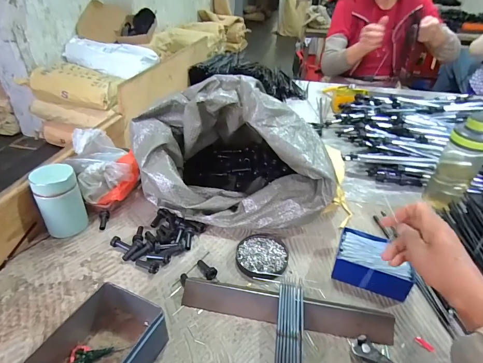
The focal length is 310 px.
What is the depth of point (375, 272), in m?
0.454
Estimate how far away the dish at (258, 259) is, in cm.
50.1
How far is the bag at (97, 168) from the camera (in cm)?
60.6
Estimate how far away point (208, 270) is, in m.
0.469
